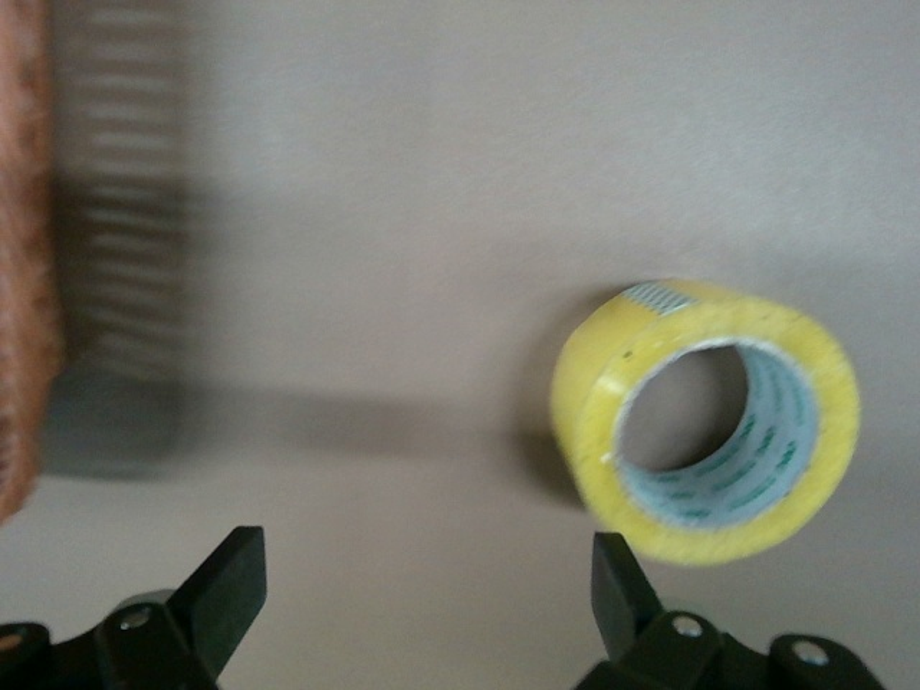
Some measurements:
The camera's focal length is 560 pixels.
Looking at the frame, which way is the brown wicker basket at x=30, y=334 from the tape, up or down? Up
For grasp planning: is the width of the tape less than 0.16 metres? Yes
Relative position in the image: is the tape right or left of the brown wicker basket at x=30, y=334? Right
